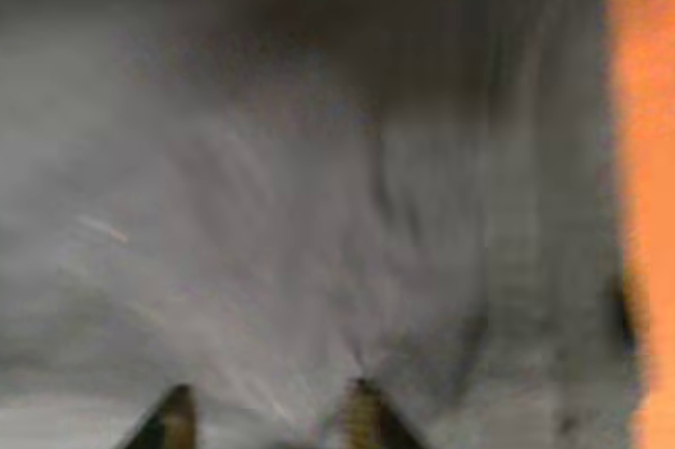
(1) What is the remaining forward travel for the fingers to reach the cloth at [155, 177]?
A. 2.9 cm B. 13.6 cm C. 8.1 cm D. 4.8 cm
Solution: C.
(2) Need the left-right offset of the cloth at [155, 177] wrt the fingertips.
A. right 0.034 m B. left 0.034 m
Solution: B.
